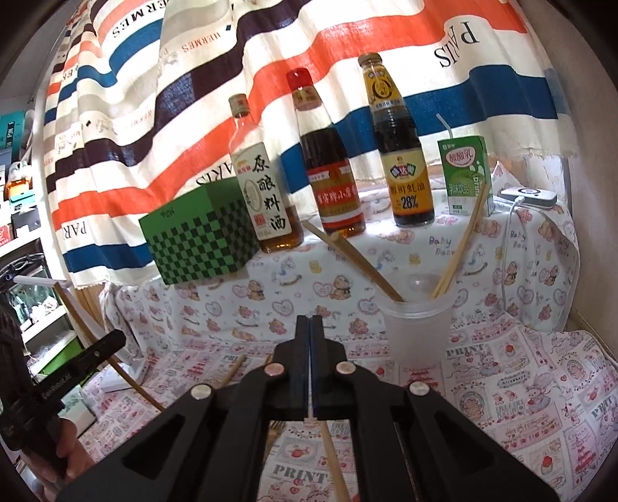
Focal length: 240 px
Operator: i need the depth for the surface at (354, 380)
I need it in inches.
Robot: 2.9 in.
Operator: What's the depth of the surface at (472, 359) in this frame? I need it in inches.
Robot: 8.5 in.
Operator: distance camera the surface at (160, 324)
I need it in inches.
Robot: 18.3 in.
Operator: The surface at (155, 255) vs the surface at (233, 102): is the first one nearer the camera? Answer yes or no.
Robot: No.
Operator: What's the distance to the surface at (279, 127) from the camera position? I need it in inches.
Robot: 12.2 in.
Operator: Estimate depth: the surface at (253, 227). I need it in inches.
Robot: 13.8 in.
Operator: What's the length of the vector from the surface at (253, 227) to the surface at (160, 324)? I need it in inches.
Robot: 13.8 in.
